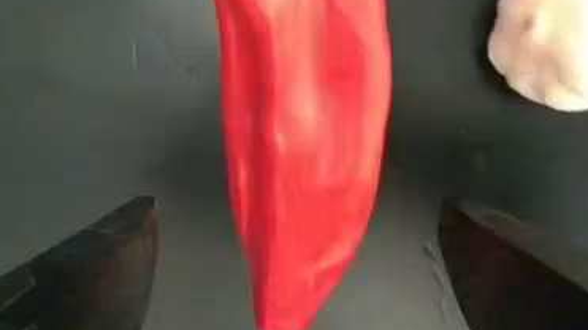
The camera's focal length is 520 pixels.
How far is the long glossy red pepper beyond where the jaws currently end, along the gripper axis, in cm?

1.0 centimeters

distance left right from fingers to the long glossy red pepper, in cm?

0.3 centimeters left

